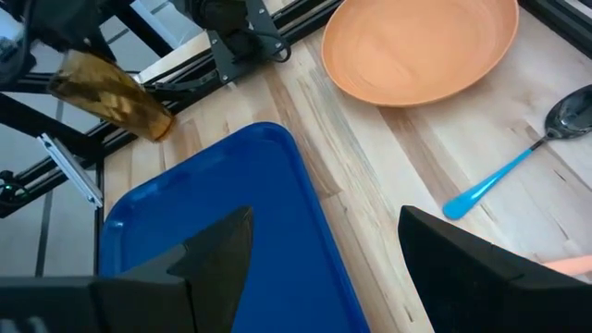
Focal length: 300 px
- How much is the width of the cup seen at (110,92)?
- 8.0 centimeters
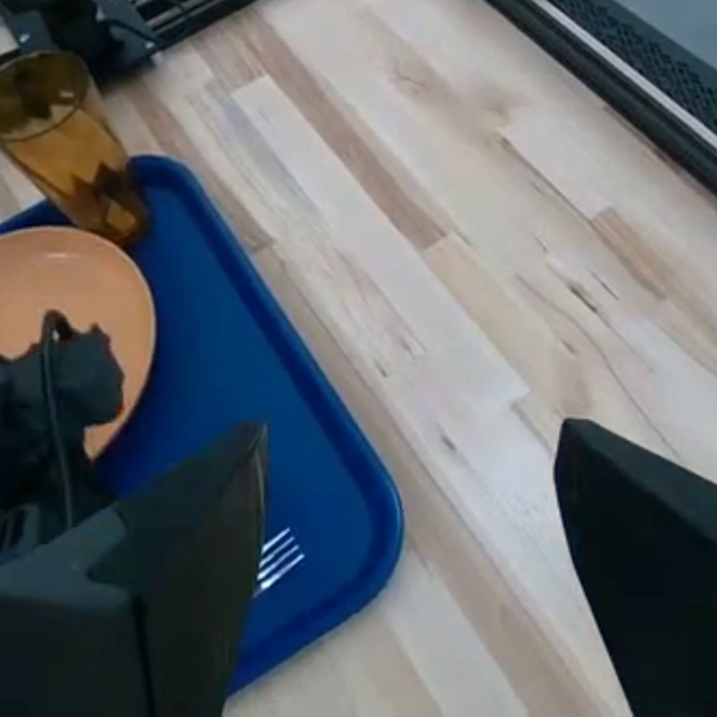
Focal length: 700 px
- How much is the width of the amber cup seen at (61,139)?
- 7.6 centimeters
